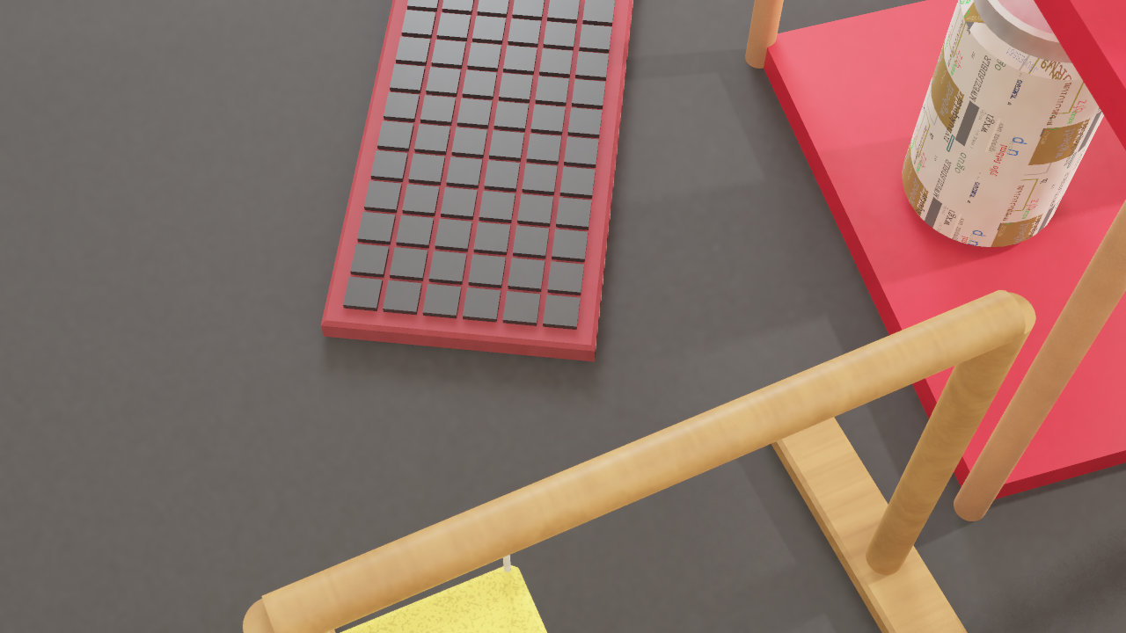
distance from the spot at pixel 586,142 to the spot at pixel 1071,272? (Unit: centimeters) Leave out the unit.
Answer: 24.5
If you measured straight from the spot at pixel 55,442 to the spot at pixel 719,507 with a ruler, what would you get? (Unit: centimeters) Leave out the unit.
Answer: 30.5
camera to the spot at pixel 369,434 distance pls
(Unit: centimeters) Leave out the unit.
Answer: 67.7
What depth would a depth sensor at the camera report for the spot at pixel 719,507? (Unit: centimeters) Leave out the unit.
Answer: 65.9
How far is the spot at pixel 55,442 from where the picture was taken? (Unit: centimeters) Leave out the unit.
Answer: 67.5
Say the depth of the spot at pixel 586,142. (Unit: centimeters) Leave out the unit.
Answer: 74.3
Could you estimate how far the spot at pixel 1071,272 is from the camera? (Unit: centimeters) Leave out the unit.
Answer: 70.5
